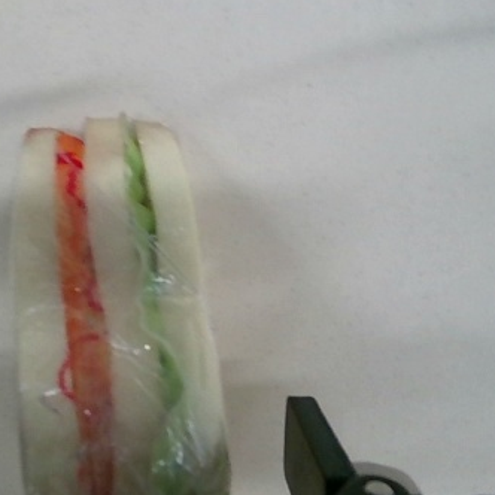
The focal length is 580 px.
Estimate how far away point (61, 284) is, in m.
0.143
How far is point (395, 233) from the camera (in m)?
0.187
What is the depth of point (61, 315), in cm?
14.1
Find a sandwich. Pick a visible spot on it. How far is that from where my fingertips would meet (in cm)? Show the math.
Where the fingertips would meet: at (120, 404), depth ≈ 16.3 cm
Sandwich: at (114, 300), depth ≈ 14.0 cm
Ahead = object depth − fingertip depth = 14.0 − 16.3 = -2.3 cm
Right of the fingertips ≈ 0.0 cm
Down from the fingertips ≈ -3.3 cm
Total distance = √(ahead² + right² + down²) = √((-2.3)² + 0.0² + (-3.3)²) = 4.0 cm
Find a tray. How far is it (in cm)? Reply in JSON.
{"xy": [427, 152], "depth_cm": 18.2}
